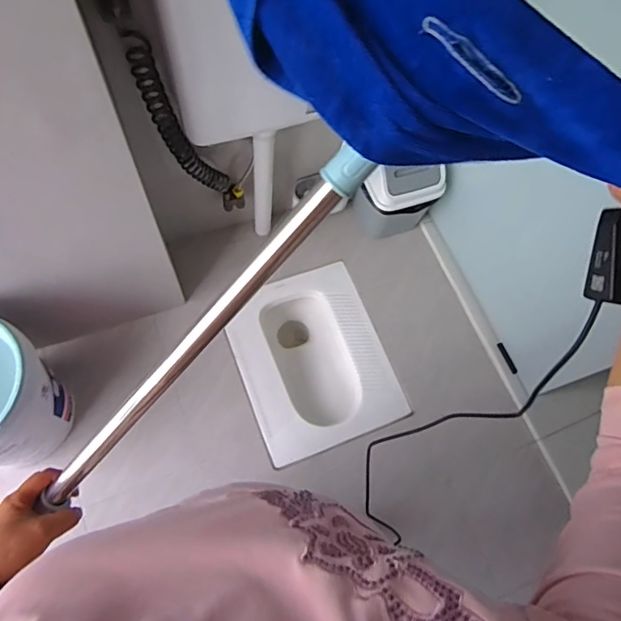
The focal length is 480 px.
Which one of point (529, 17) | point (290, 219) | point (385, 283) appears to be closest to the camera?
point (529, 17)

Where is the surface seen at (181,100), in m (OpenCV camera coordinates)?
(-0.249, -0.405, 0.940)

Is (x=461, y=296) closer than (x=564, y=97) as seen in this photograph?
No

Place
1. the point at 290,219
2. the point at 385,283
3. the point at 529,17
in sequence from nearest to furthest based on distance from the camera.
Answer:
the point at 529,17 → the point at 290,219 → the point at 385,283

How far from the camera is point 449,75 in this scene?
0.943ft

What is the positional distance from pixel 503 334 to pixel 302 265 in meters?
0.644

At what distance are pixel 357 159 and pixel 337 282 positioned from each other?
1187mm

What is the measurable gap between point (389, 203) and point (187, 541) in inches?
45.60

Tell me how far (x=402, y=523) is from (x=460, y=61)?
4.550 feet

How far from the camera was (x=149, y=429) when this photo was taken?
131.6 cm

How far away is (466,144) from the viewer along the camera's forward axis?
31.8cm

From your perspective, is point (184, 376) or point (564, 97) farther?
point (184, 376)

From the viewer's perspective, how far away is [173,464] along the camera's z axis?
4.283 feet

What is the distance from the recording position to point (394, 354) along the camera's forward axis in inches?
57.67

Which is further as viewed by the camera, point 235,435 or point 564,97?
point 235,435

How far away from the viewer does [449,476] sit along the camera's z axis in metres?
1.378

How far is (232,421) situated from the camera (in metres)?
1.342

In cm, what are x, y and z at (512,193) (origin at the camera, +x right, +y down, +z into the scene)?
(57.5, -33.3, 136.8)

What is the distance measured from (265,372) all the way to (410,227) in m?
0.657

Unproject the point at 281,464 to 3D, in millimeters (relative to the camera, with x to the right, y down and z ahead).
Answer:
(-79, 417, 1309)

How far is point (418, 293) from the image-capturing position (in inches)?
59.25

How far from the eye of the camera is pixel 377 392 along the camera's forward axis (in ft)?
4.597

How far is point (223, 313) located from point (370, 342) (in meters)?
1.086
